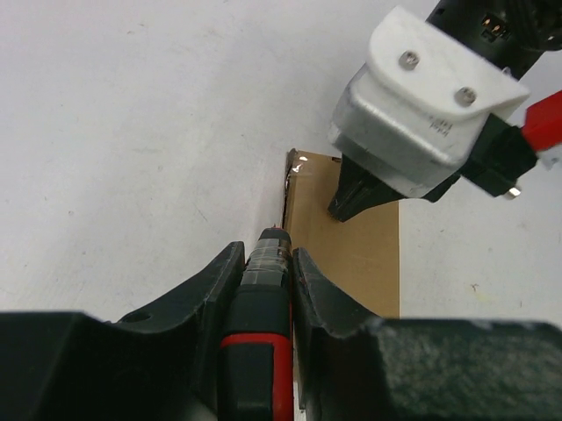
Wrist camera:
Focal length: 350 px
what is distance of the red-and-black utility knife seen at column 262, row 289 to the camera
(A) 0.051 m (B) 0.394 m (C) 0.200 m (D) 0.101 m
D
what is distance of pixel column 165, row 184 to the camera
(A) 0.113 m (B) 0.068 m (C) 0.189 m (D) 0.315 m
D
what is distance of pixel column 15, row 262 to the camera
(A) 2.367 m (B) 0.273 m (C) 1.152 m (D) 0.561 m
B
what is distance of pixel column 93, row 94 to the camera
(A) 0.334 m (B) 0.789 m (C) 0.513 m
A
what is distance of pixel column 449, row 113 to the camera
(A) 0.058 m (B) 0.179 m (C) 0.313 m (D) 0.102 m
D
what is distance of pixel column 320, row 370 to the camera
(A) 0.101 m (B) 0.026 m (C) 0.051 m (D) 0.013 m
C
